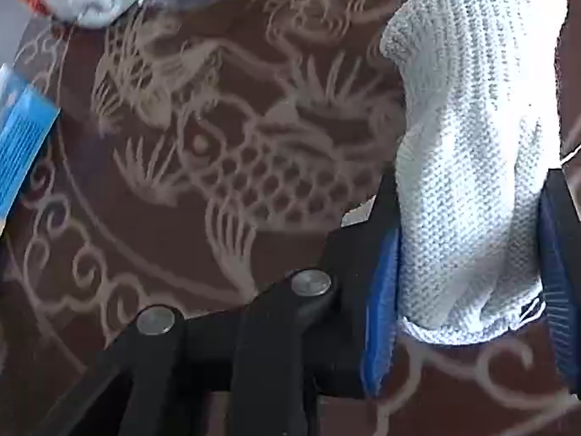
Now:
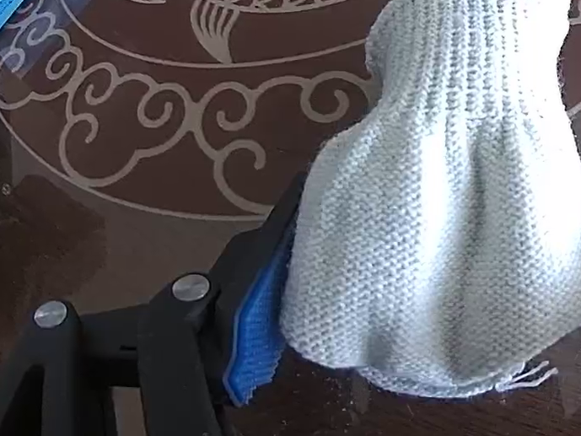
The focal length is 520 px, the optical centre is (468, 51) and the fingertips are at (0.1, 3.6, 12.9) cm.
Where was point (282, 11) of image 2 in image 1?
[302, 229]
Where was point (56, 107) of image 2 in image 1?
[92, 320]
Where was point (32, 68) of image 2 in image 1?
[59, 267]
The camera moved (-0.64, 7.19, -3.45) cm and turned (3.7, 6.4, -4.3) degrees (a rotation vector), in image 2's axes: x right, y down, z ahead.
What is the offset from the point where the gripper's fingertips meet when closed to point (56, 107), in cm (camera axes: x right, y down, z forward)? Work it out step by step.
Match in image 1: (92, 320)
Lens distortion: too large to triangulate
Estimated depth ≈ 14.1 cm
Right of the camera ≈ -14.7 cm
Down from the camera ≈ 2.0 cm
Offset = (right, down, depth) − fingertips = (-14.7, 2.0, 14.1) − (0.1, 3.6, 12.9) = (-14.8, -1.6, 1.2) cm
Between the fingers? no
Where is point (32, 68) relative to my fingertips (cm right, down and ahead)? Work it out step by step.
Match in image 1: (59, 267)
Lens distortion: too large to triangulate
Estimated depth ≈ 15.1 cm
Right of the camera ≈ -17.2 cm
Down from the camera ≈ 0.7 cm
Offset = (right, down, depth) − fingertips = (-17.2, 0.7, 15.1) − (0.1, 3.6, 12.9) = (-17.3, -2.9, 2.2) cm
Between the fingers? no
